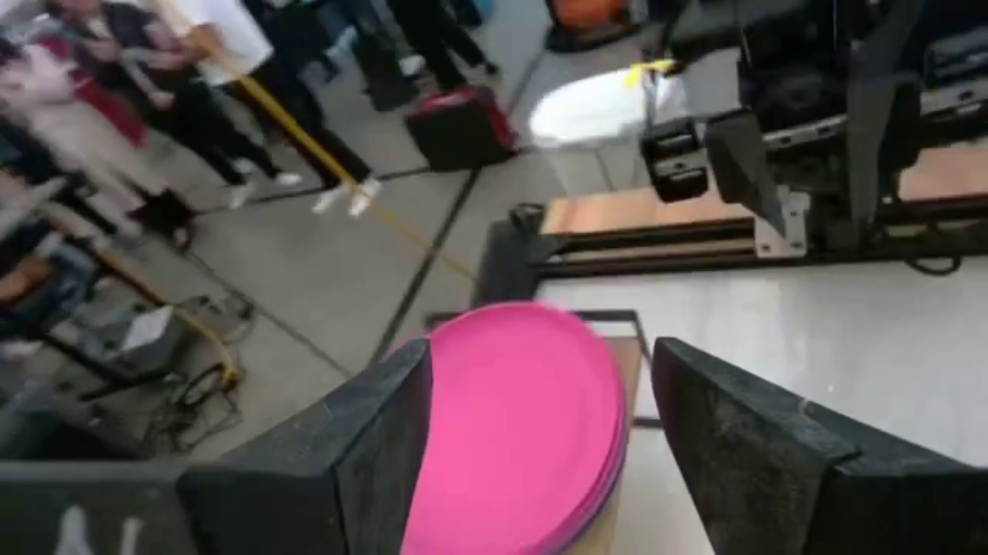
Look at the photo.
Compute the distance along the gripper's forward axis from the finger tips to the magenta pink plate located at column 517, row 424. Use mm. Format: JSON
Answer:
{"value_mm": 187}
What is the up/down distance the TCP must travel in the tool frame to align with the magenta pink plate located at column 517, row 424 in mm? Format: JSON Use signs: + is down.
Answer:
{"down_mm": 150}
